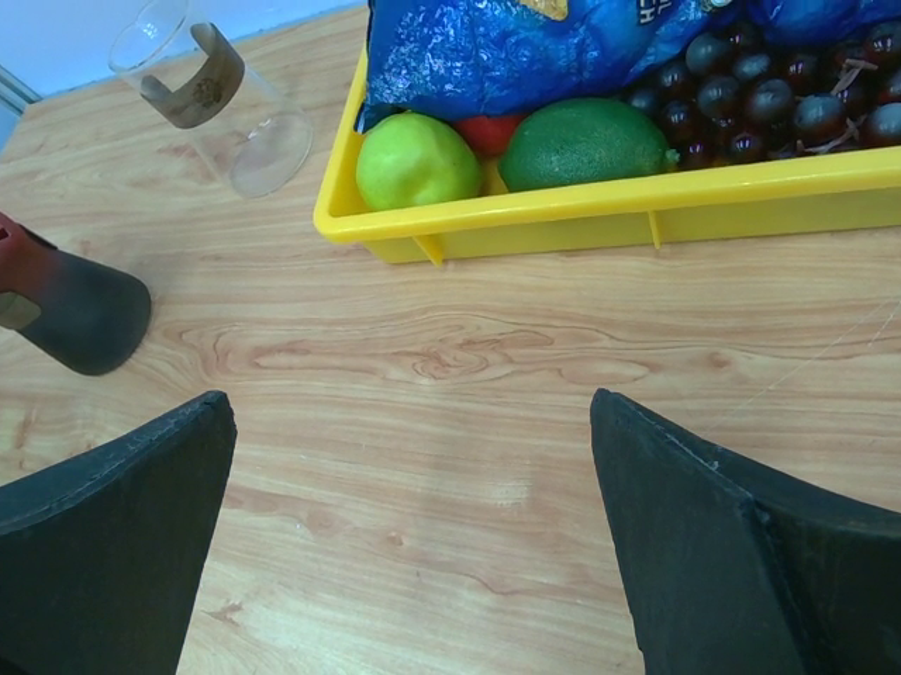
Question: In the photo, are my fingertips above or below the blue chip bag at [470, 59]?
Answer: Below

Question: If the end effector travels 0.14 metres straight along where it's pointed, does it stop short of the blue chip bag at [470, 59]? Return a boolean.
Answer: True

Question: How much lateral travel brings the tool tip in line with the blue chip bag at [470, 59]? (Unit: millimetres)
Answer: Right 35 millimetres

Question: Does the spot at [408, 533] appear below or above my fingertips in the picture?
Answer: Below

